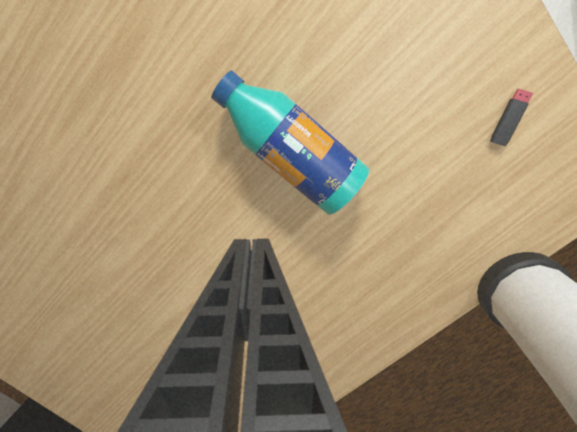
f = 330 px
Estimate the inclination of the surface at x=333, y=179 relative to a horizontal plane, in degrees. 7°
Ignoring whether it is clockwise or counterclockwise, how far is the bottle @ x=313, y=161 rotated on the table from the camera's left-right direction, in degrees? 40°
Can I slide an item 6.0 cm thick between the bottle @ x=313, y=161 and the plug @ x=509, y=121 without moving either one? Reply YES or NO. YES
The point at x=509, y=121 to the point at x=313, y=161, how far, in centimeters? 18.9 cm
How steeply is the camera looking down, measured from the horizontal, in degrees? 70°
